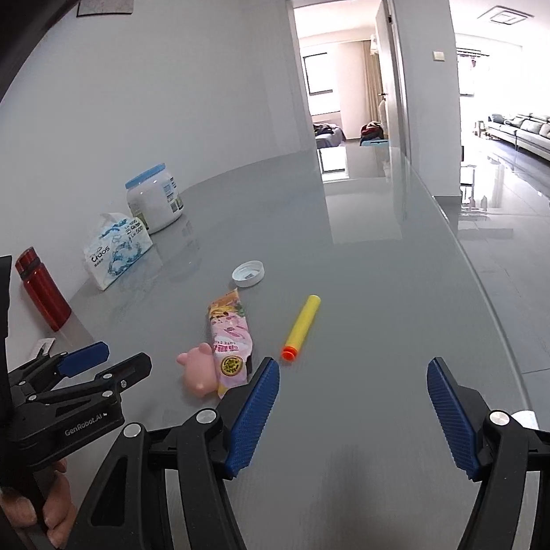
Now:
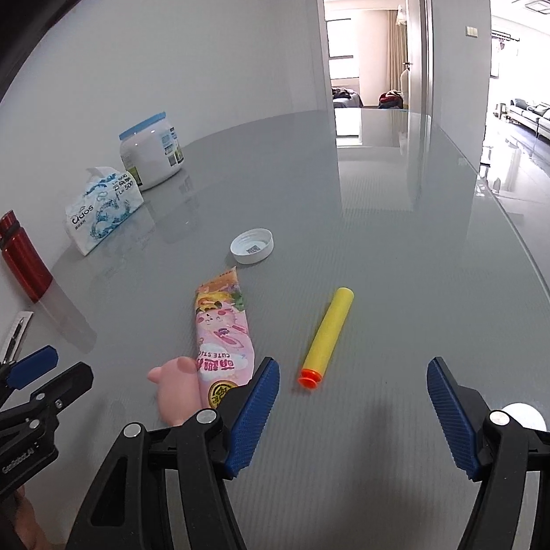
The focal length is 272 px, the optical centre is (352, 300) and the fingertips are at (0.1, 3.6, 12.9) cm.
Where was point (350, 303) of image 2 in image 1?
[318, 307]
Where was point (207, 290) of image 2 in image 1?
[217, 305]
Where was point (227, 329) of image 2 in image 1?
[233, 327]
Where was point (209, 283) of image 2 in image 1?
[218, 300]
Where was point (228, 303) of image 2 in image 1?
[233, 312]
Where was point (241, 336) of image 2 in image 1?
[243, 332]
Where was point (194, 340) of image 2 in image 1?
[209, 336]
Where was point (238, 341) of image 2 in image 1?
[240, 335]
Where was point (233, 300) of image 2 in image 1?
[236, 310]
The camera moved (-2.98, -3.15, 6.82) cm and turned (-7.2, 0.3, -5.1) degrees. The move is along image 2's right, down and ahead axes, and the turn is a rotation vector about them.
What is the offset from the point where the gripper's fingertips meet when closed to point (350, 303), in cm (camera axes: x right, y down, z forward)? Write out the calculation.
Match in image 1: (318, 307)
Lens distortion: small
With the camera's turn undone = (318, 307) rotated by (7.2, -0.3, 5.1) degrees = (317, 270)
Parallax in x = 317 − 350 = -33 px
Pixels from centre = 317 − 352 = -35 px
Depth = (focal length × move right − pixels from centre × move ahead) / parallax = (272 × (-2.98) − (-35) × 6.82) / (-33) = (-810.56 − (-238.7)) / (-33) = -571.86 / (-33) = 17.3 cm
Right of the camera = (x − centre x) × depth / focal length = (350 − 352) × 17.3 / 272 = -0.1 cm
Down from the camera = (y − centre y) × depth / focal length = (303 − 300) × 17.3 / 272 = 0.2 cm
Offset = (right, down, depth) − fingertips = (-0.1, 0.2, 17.3) − (0.1, 3.6, 12.9) = (-0.2, -3.4, 4.4) cm
Between the fingers? no
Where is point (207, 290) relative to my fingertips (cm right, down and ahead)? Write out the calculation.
Match in image 1: (217, 305)
Lens distortion: noticeable, but triangulation still works here
With the camera's turn undone = (217, 305) rotated by (7.2, -0.3, 5.1) degrees = (216, 258)
Parallax in y = 258 − 290 = -32 px
Pixels from centre = 258 − 300 = -42 px
Depth = (focal length × move down − pixels from centre × move ahead) / parallax = (272 × (-3.15) − (-42) × 6.82) / (-32) = (-856.8 − (-286.44)) / (-32) = -570.36 / (-32) = 17.8 cm
Right of the camera ≈ -10.6 cm
Down from the camera ≈ -0.8 cm
Offset = (right, down, depth) − fingertips = (-10.6, -0.8, 17.8) − (0.1, 3.6, 12.9) = (-10.7, -4.4, 4.9) cm
Between the fingers? no
